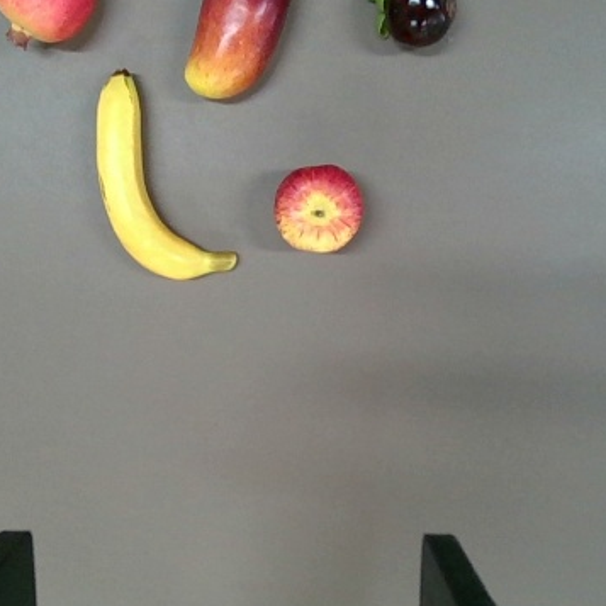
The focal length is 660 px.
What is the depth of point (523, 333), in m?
0.611
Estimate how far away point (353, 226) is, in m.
0.540
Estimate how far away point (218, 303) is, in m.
0.618
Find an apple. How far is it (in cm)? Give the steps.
Location: (318, 197)
Opposite edges: (275, 208), (362, 208)
Size in the image = 362 - 275 = 87 px
Physical size ≈ 7.1 cm
Depth = focal length * physical size / size in the image = 660 * 7.1 / 87 = 53.9 cm
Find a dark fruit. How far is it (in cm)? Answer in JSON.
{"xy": [416, 5], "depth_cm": 51.1}
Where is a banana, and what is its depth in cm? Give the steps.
Location: (167, 253)
Opposite edges: (97, 108), (195, 277)
Size in the image = sqrt((195 - 97)^2 + (277 - 108)^2) = 195 px
Physical size ≈ 16.5 cm
Depth = focal length * physical size / size in the image = 660 * 16.5 / 195 = 55.8 cm
